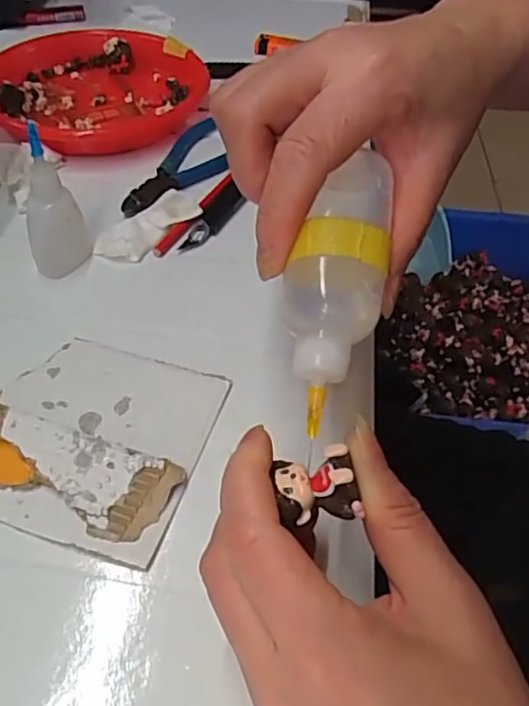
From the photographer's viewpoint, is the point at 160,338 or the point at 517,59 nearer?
the point at 517,59

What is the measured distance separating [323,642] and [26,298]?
0.257 m

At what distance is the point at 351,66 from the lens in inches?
8.53

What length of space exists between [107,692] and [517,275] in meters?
0.889

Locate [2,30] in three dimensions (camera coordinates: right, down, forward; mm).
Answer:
(-260, -320, 574)

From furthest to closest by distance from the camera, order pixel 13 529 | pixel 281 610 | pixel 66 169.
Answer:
pixel 66 169 > pixel 13 529 > pixel 281 610

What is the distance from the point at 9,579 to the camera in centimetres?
24.2

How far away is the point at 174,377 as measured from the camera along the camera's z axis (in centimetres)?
31.1

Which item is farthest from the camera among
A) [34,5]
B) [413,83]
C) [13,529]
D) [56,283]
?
[34,5]

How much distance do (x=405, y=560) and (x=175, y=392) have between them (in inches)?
5.81

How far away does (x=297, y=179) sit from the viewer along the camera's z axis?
0.211m

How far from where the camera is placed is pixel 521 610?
0.289 m

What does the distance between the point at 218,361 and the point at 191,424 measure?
41mm

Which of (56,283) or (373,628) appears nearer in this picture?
(373,628)

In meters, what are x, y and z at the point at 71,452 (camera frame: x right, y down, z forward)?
(-0.088, 0.045, 0.269)

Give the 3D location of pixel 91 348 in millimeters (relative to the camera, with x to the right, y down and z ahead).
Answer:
(-94, -3, 319)

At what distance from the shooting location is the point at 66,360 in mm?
311

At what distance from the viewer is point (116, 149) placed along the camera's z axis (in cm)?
42.5

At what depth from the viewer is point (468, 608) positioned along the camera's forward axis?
7.53 inches

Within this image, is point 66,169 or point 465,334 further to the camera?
point 465,334

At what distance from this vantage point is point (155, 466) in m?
0.269

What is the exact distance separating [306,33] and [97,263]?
435mm

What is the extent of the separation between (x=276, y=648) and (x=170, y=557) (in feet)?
0.276
